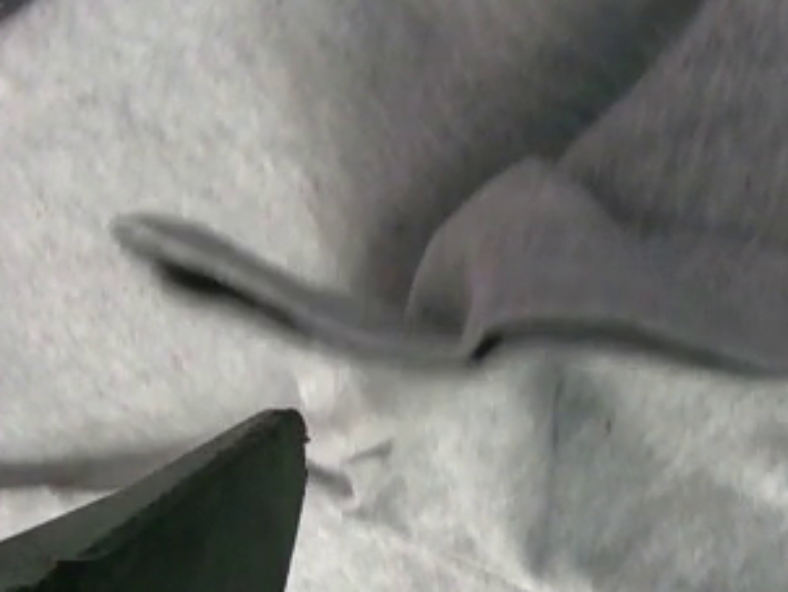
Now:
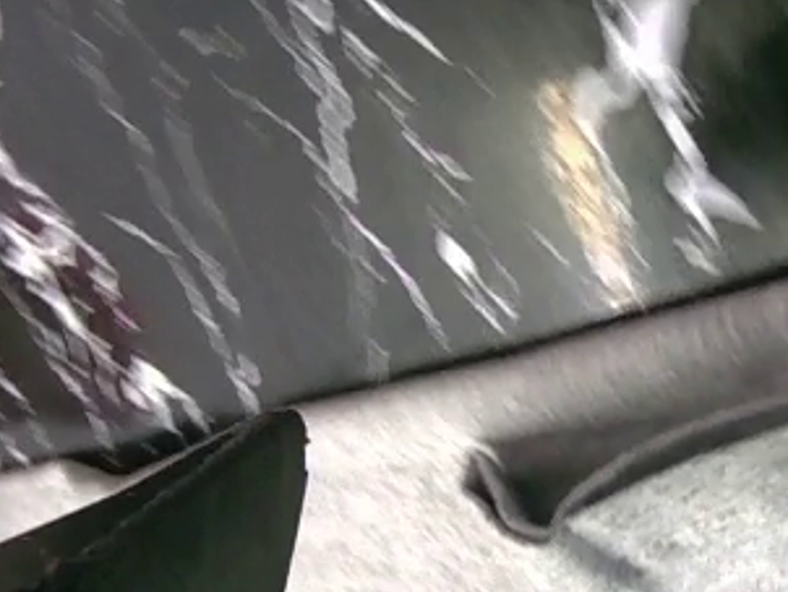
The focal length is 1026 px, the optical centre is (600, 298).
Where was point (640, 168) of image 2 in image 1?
out of view
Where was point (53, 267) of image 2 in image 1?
out of view
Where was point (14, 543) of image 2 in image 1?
on the gripper
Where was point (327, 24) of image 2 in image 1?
out of view
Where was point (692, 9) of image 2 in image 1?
out of view
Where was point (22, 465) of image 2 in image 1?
out of view
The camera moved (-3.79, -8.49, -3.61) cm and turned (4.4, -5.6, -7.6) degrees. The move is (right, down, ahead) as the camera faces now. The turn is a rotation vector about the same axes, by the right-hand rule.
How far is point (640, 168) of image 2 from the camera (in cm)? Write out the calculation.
In image 1: out of view, so can't triangulate
Estimated depth ≈ 16.5 cm
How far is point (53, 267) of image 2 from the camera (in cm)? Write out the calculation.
In image 1: out of view, so can't triangulate
Estimated depth ≈ 28.5 cm
